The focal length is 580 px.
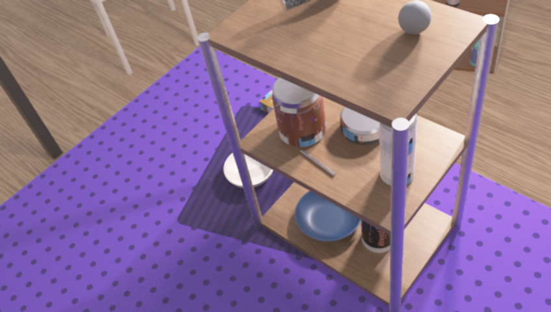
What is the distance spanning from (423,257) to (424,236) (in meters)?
0.047

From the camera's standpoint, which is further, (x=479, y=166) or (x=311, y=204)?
(x=479, y=166)

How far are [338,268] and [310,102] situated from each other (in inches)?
13.93

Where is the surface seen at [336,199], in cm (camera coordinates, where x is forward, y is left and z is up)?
(90.2, -9.5, -6.9)

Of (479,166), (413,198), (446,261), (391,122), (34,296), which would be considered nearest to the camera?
(391,122)

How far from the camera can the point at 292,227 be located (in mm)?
1165

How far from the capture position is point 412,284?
106.1 cm

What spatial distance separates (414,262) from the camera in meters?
1.076

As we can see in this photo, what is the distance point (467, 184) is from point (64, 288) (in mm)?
810

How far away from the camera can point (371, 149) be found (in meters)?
0.958

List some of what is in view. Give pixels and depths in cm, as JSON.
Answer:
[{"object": "ball", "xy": [414, 17], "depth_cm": 73.4}, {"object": "jar", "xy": [298, 114], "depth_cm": 91.5}, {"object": "bowl", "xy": [323, 218], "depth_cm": 116.2}]

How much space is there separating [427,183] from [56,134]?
2.223 metres

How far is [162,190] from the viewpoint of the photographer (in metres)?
1.295

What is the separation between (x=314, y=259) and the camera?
44.21 inches

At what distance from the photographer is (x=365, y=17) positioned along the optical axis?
0.804 metres

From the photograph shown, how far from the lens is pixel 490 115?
2408mm

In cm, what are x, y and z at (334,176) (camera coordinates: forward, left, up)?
(93.2, -9.5, -3.3)

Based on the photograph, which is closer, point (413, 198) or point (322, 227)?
point (413, 198)
